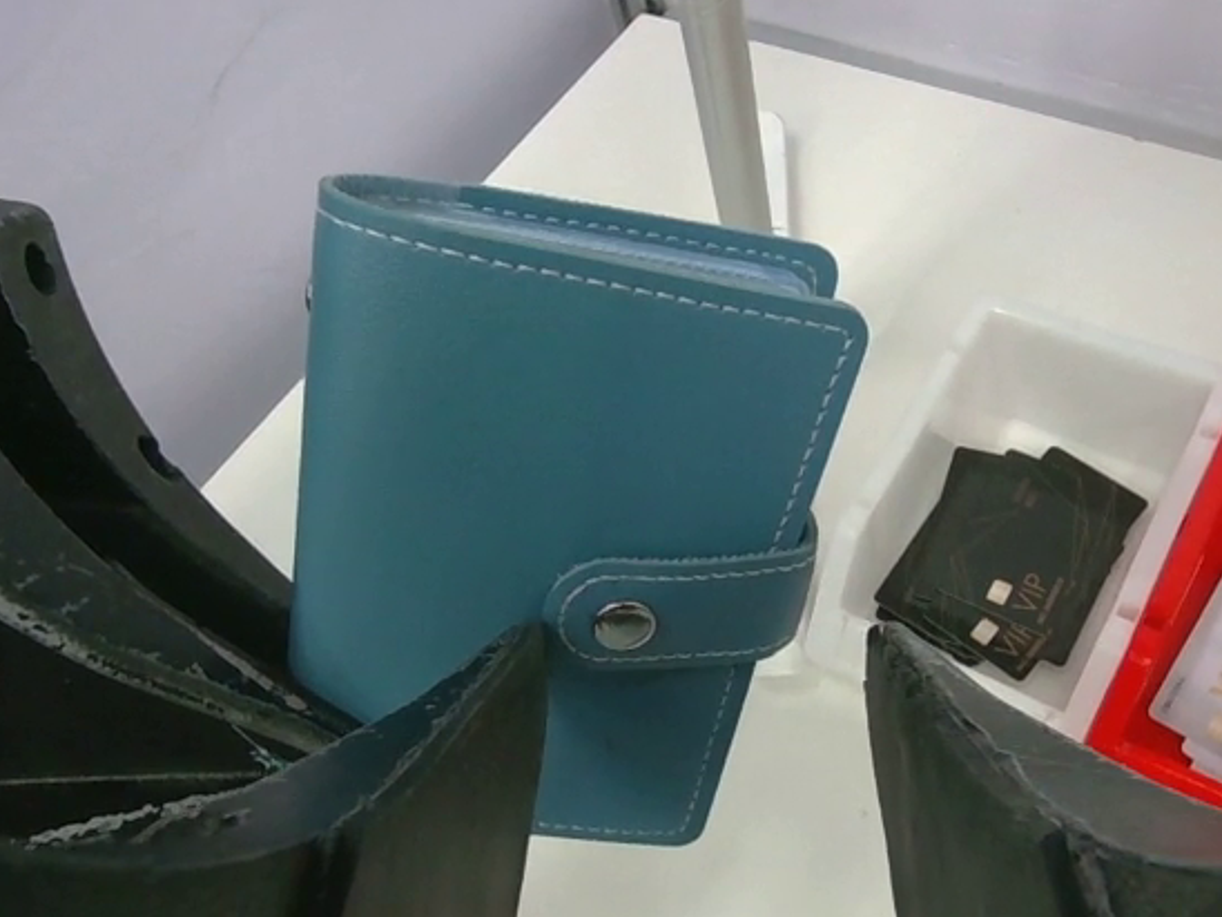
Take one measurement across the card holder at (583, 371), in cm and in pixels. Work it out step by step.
True size ≈ 7.4 cm
Edge pixels: (301, 473), (813, 561)
Size in pixels = √((813 − 301)² + (561 − 473)²) = 520 px
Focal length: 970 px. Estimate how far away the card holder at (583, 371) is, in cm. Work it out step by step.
Distance from the camera = focal length × true size / size in pixels = 970 × 7.4 / 520 = 13.8 cm
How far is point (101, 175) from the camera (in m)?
0.502
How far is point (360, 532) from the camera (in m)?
0.135
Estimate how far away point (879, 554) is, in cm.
43.4
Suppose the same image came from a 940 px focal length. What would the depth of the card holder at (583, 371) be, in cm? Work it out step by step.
Distance from the camera = focal length × true size / size in pixels = 940 × 7.4 / 520 = 13.4 cm
